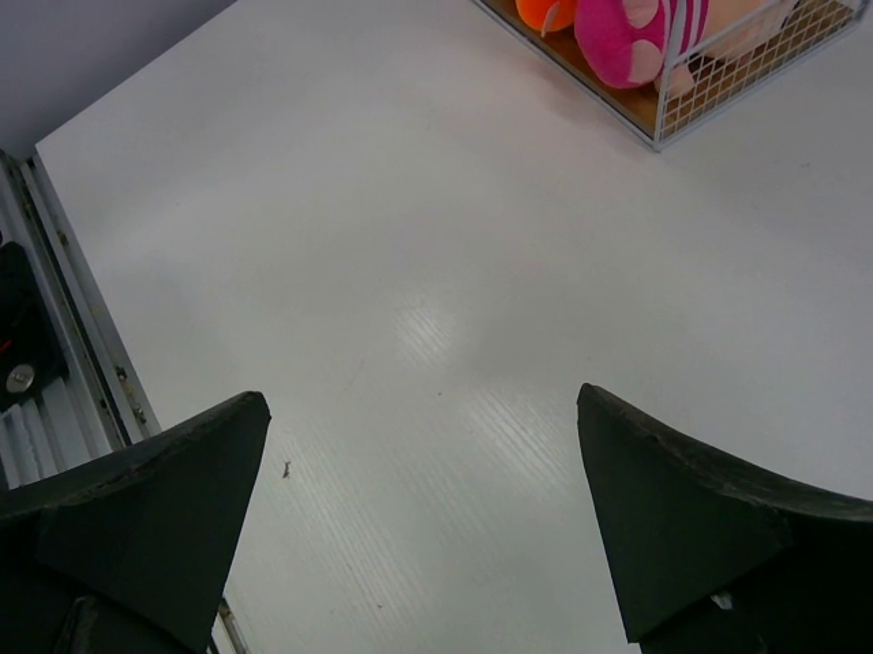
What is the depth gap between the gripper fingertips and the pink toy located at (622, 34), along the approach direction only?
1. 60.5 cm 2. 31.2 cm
2.
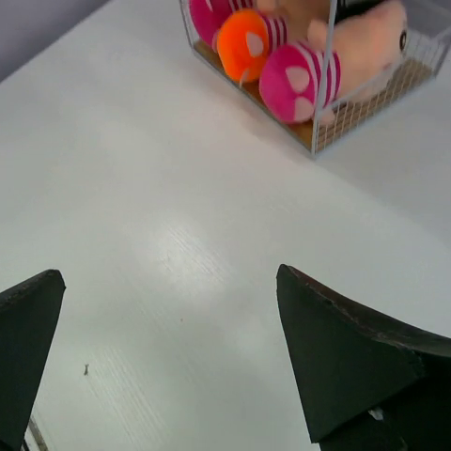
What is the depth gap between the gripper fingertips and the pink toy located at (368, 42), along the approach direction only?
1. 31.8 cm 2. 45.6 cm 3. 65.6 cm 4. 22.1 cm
1.
